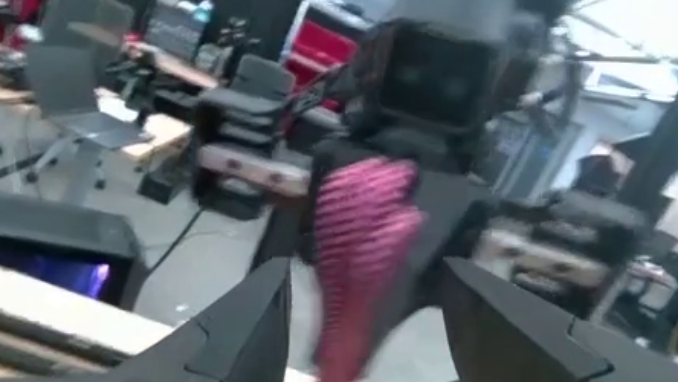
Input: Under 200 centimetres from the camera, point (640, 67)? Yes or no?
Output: no
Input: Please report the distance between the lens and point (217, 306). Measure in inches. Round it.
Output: 3 inches
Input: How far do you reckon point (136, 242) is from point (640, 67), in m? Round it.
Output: 4.78 metres
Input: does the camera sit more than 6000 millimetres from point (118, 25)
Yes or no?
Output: no
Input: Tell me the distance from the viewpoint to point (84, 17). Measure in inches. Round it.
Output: 122 inches
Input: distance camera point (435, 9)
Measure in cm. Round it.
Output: 19 centimetres
